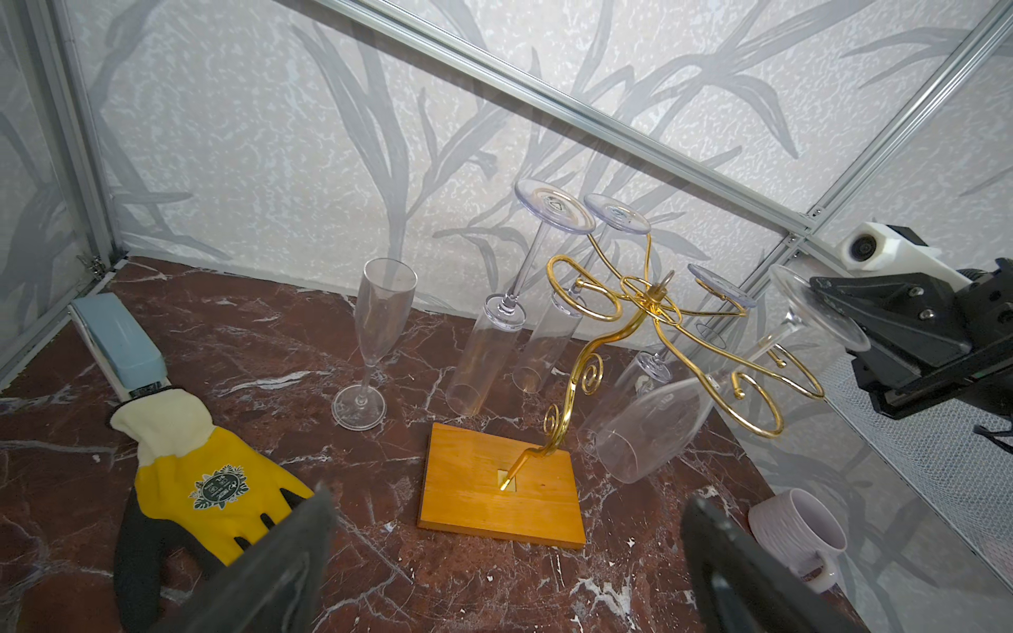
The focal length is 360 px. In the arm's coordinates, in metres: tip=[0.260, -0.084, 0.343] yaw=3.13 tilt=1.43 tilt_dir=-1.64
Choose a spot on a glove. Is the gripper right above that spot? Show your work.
Glove: pixel (209, 495)
Spot straight below the gripper: below the image
Error right in the image ~ -0.161 m
Error up in the image ~ 0.122 m
Image right, in the arm's axes = (cos(yaw), sin(yaw)) = (cos(3.13), sin(3.13)) = (-1.000, 0.012)
Image up, in the arm's axes = (-sin(yaw), cos(yaw)) = (-0.012, -1.000)
Move = error right * image right + error up * image up = -0.161 * (-1.000, 0.012) + 0.122 * (-0.012, -1.000) = (0.160, -0.124) m
Goal = tip + move = (0.260, -0.084) + (0.160, -0.124) = (0.420, -0.208) m
Distance to move = sqrt(0.160**2 + (-0.124)**2) = 0.202 m
Lined up (within 0.02 m)? 0.202 >= 0.02, so no
